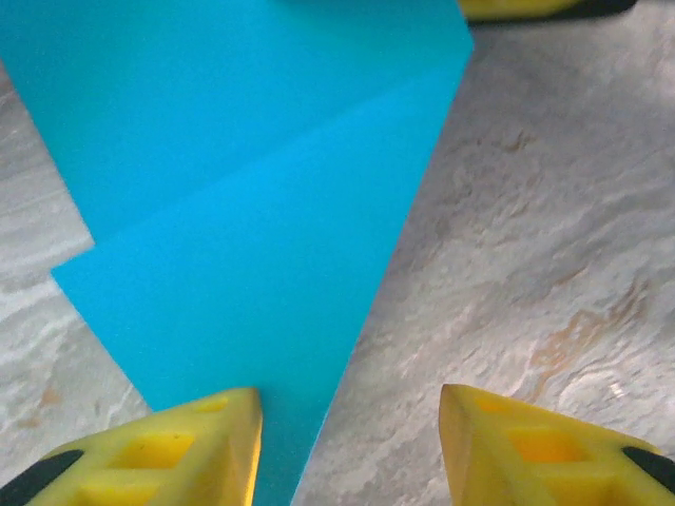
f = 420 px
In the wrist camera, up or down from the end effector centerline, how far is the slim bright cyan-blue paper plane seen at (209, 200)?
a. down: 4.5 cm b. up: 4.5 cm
b. up: 4.5 cm
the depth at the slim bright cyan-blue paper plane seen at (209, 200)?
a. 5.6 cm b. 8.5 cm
b. 8.5 cm
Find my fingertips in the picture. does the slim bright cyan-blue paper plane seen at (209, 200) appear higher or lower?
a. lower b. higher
b. higher
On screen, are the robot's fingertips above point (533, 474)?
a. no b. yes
b. yes
